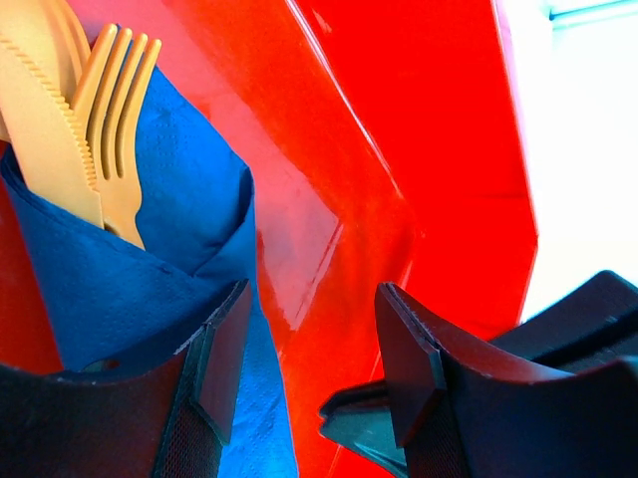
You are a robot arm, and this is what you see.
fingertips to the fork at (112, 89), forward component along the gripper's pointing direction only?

0.4 inches

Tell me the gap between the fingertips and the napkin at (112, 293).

2.8 inches

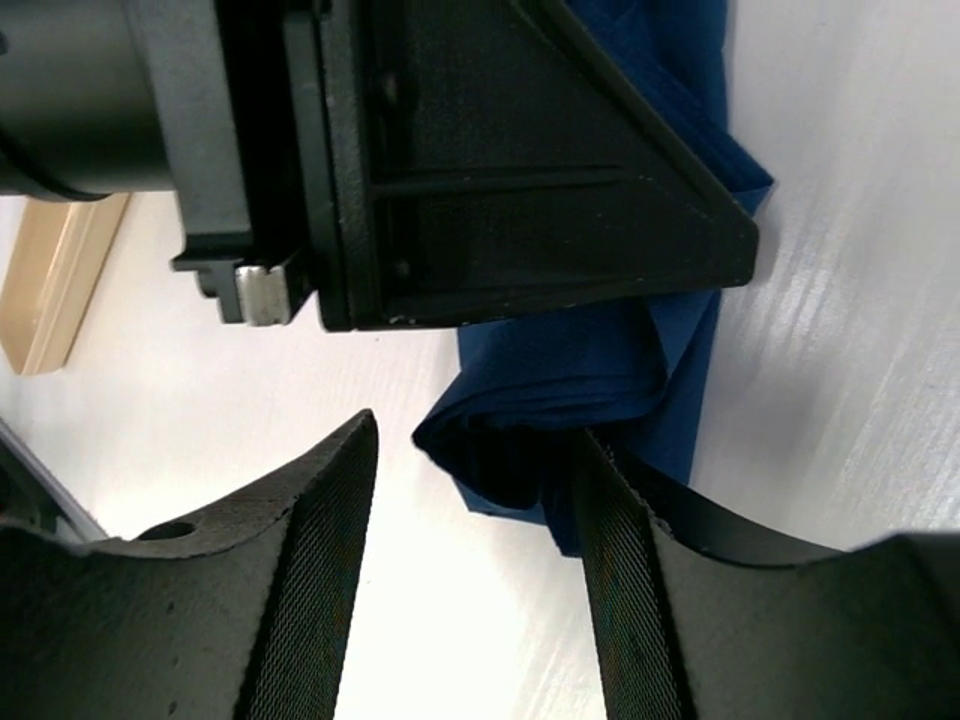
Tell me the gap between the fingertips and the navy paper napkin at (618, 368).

1.6 inches

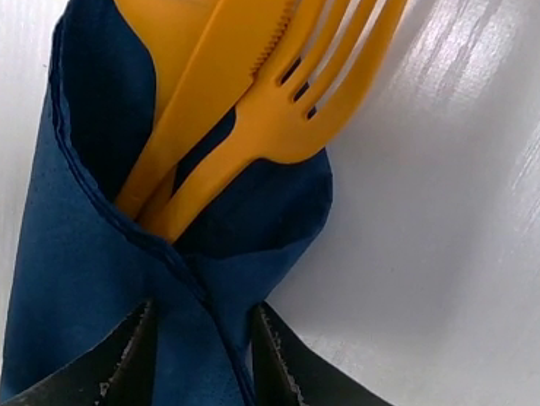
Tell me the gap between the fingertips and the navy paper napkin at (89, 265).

1.3 inches

